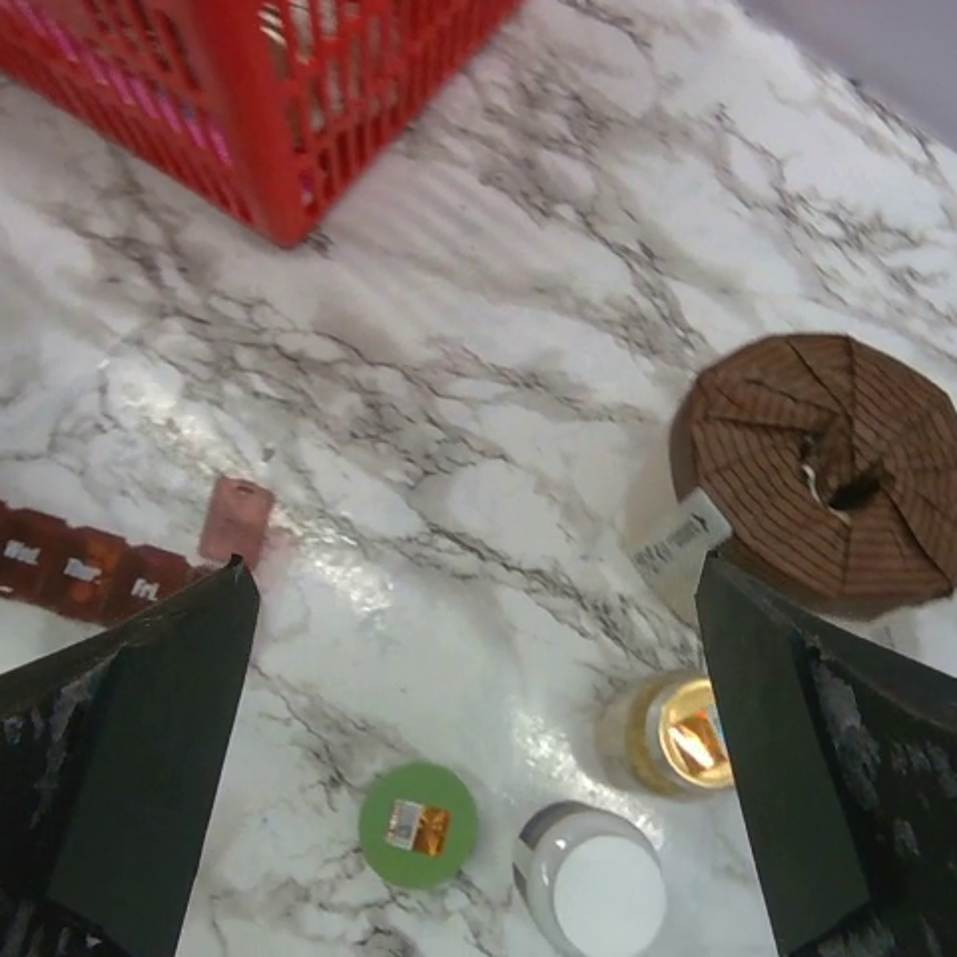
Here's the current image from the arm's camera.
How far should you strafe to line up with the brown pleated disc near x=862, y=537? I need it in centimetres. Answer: Something like 13.5 cm to the right.
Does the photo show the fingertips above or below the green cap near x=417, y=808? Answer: The fingertips appear above the green cap near x=417, y=808 in the photo.
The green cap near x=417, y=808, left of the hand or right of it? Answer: That's left.
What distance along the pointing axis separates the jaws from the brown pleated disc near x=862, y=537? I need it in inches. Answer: 3.3 in or so.
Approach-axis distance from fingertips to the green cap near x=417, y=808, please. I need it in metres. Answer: 0.025 m ahead.
